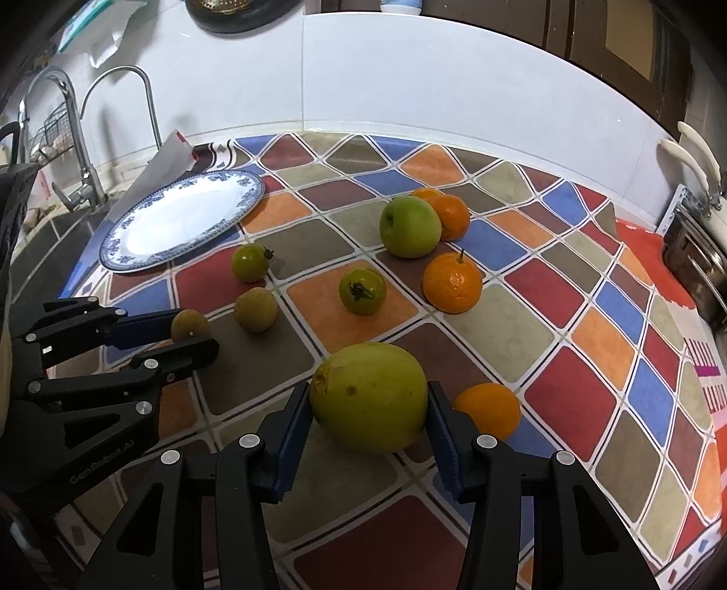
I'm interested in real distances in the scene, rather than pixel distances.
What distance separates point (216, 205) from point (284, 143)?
0.529ft

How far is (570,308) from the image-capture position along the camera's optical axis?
20.0 cm

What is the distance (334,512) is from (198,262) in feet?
0.713

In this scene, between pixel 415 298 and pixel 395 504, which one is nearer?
pixel 395 504

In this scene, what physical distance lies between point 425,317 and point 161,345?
0.589ft

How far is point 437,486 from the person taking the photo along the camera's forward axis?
0.114 m

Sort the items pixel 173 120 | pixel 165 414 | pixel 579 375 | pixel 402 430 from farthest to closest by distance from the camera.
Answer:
pixel 173 120 → pixel 579 375 → pixel 165 414 → pixel 402 430

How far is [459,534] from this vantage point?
0.314 ft

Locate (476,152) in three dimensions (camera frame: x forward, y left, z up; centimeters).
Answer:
(33.4, -15.7, 22.9)

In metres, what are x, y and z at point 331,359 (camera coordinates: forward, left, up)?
(0.111, 0.014, -0.019)

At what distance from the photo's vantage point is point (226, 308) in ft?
0.588

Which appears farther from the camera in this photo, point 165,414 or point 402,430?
point 165,414

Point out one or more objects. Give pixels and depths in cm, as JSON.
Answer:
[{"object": "orange", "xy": [491, 409], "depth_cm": 11.6}, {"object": "large yellow-green fruit", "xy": [370, 397], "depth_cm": 9.5}]

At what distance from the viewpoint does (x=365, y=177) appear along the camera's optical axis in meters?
0.333

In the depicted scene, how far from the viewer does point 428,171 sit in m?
0.350

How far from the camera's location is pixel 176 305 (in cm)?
17.7

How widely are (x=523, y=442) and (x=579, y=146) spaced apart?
18.11 inches

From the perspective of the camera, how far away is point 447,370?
15.8 centimetres
